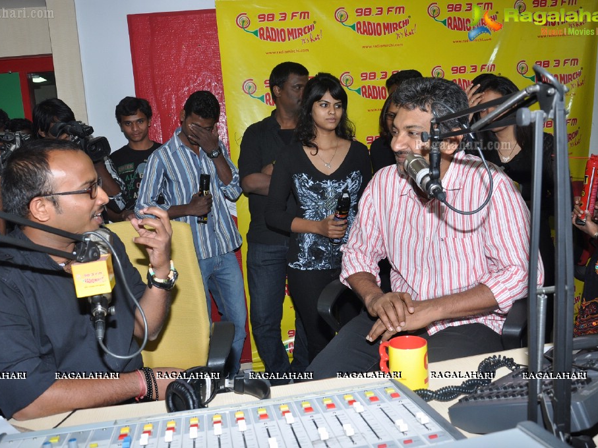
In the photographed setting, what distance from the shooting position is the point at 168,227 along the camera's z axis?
5.31 ft

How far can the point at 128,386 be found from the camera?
146 centimetres

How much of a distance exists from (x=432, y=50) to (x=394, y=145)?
2.04 metres

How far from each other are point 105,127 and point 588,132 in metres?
3.56

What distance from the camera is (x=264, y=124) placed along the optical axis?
10.3ft

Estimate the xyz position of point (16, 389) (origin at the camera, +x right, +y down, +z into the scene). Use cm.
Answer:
(-73, 42, 126)

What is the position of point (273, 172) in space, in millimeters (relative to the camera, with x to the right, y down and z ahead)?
(-140, -278, 2697)

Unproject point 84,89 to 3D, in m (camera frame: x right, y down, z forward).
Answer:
(-1.44, -0.90, 3.29)

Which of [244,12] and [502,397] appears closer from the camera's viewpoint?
[502,397]

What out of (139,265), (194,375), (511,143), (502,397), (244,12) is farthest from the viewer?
(244,12)

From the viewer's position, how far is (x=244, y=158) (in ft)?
10.1

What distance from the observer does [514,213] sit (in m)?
1.80

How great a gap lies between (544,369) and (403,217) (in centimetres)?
101

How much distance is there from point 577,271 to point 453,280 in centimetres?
119

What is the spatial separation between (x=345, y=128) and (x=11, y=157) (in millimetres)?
1804

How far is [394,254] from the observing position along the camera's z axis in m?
2.11

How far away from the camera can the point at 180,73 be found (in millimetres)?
3366

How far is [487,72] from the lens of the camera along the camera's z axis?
366 cm

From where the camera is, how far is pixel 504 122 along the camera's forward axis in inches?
33.7

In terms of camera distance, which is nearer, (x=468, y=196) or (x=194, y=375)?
(x=194, y=375)

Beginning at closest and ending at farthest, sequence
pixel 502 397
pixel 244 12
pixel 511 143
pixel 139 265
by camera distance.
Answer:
pixel 502 397, pixel 139 265, pixel 511 143, pixel 244 12

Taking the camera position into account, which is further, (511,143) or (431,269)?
(511,143)

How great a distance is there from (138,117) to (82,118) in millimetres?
444
